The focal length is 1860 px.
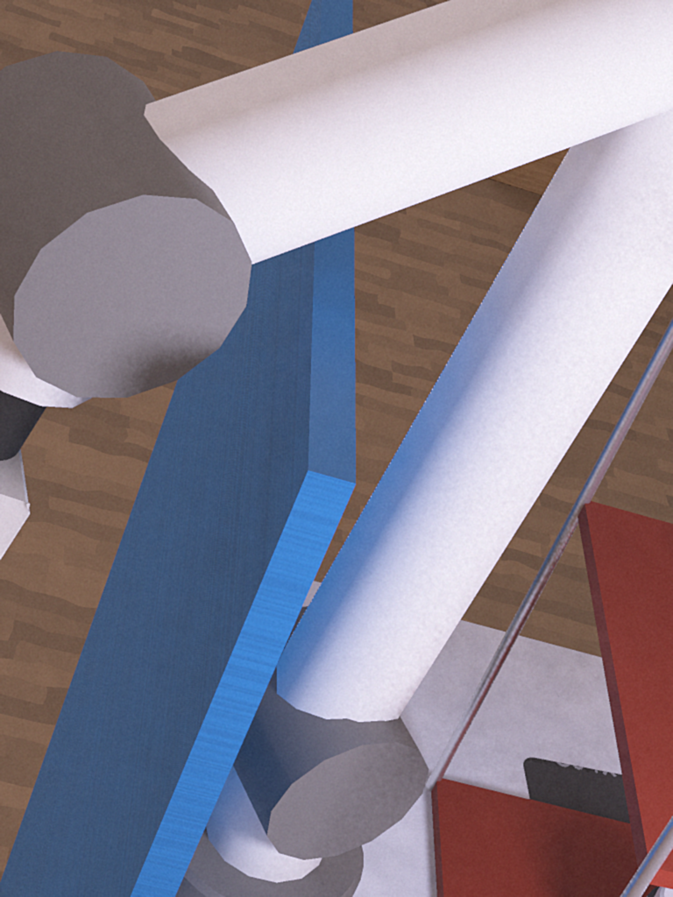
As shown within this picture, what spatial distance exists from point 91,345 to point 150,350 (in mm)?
27

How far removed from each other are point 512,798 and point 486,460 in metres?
0.41

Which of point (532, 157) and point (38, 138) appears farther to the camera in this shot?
point (532, 157)

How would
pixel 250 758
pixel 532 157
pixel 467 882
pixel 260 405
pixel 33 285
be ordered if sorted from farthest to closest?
pixel 467 882 → pixel 250 758 → pixel 260 405 → pixel 532 157 → pixel 33 285

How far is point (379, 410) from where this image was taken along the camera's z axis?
3.07 m

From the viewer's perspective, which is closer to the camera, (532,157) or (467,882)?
(532,157)

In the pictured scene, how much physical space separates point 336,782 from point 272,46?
3.20 m

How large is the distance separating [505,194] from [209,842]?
2.88 metres

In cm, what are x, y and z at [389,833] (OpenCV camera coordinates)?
(3.6, 25.9, 124.9)

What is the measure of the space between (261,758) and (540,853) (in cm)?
28.6

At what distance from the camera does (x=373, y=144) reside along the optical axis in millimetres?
780

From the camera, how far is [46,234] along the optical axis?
2.361 ft

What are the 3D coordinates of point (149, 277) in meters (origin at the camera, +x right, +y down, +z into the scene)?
(-0.075, -0.069, 0.748)

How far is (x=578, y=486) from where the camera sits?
10.132 ft

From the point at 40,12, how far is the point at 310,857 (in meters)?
3.01

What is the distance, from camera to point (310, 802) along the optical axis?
3.481ft

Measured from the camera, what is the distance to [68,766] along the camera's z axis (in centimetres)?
134.0

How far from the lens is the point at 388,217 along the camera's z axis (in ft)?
11.87

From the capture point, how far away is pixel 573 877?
1257mm

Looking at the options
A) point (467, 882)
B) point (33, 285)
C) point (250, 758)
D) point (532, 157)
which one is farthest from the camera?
point (467, 882)

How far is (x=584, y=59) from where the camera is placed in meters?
0.80

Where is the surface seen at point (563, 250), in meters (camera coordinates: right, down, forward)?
(0.110, -0.097, 0.907)

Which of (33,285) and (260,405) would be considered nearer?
(33,285)
